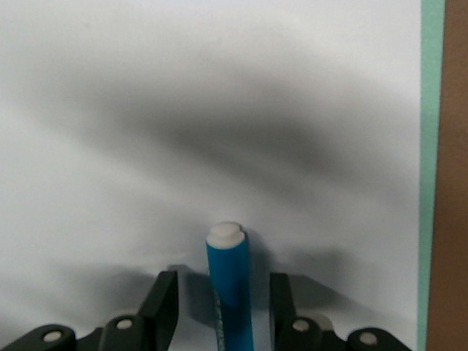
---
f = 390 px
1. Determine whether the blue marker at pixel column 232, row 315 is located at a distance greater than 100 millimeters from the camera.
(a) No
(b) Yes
b
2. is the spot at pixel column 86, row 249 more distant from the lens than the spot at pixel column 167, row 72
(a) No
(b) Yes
b
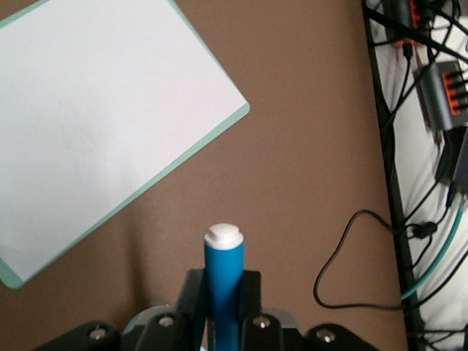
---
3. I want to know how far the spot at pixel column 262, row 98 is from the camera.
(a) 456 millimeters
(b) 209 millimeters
a
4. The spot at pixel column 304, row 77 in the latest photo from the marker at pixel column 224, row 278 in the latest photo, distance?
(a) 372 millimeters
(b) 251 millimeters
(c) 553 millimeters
a
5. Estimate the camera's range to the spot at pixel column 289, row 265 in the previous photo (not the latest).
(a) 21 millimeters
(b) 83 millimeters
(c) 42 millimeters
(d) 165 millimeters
d
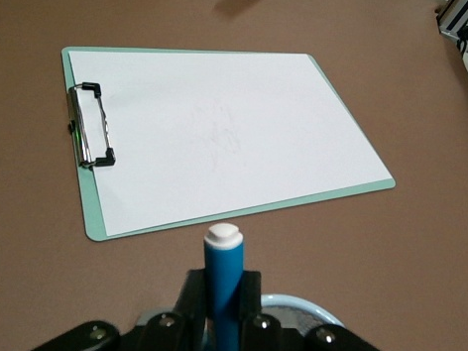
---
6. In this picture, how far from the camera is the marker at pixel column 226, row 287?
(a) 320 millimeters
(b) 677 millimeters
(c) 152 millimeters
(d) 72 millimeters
c
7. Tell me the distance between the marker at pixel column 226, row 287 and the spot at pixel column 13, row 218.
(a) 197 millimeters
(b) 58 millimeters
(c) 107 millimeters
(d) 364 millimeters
a
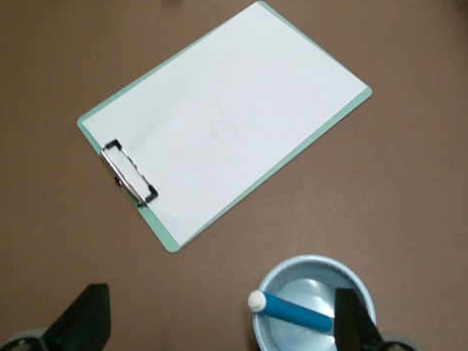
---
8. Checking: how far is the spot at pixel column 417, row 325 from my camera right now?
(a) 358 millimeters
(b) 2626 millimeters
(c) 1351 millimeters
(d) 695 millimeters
a
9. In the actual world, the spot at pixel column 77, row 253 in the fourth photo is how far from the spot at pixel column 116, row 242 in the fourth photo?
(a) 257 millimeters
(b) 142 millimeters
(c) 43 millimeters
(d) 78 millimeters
c
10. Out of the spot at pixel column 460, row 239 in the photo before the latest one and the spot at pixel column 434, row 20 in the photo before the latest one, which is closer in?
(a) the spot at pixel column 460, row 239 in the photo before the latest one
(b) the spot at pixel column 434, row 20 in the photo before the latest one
a
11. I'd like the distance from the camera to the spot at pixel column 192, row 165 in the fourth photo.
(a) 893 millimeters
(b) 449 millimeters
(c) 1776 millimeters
b
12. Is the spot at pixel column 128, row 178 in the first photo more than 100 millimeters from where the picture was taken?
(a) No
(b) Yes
b
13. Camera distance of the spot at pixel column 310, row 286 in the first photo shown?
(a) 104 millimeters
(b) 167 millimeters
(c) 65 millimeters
b
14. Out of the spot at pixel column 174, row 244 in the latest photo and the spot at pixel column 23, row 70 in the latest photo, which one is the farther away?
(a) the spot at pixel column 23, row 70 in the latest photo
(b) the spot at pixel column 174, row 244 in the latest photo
a
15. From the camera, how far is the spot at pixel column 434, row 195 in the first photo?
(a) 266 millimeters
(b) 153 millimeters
b
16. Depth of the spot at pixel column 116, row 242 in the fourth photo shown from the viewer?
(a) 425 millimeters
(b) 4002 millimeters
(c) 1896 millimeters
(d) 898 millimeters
a
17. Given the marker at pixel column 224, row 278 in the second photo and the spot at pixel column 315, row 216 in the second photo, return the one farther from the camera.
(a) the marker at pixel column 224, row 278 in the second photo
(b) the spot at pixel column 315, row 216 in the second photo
b
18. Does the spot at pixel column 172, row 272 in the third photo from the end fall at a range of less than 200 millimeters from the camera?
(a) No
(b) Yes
a
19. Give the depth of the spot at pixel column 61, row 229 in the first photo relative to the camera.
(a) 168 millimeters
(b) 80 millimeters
a
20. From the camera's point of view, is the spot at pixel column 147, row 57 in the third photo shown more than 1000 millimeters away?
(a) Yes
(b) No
b
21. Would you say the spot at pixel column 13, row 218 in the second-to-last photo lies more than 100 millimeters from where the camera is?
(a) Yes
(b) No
a
